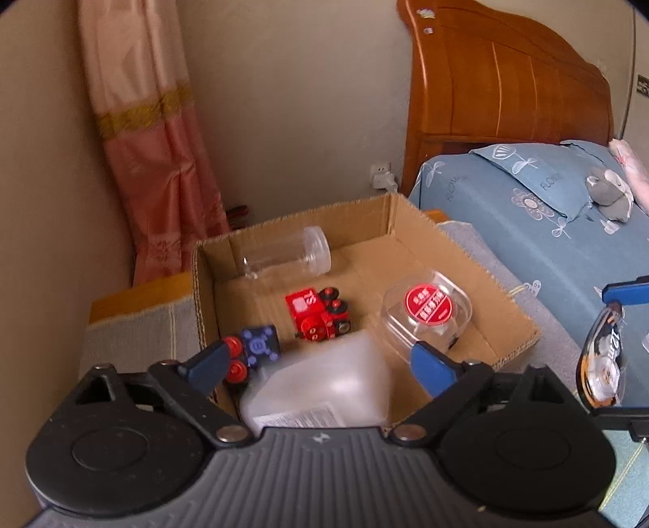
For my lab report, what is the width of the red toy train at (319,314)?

About 0.050 meters across.

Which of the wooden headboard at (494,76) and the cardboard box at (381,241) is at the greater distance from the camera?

That would be the wooden headboard.

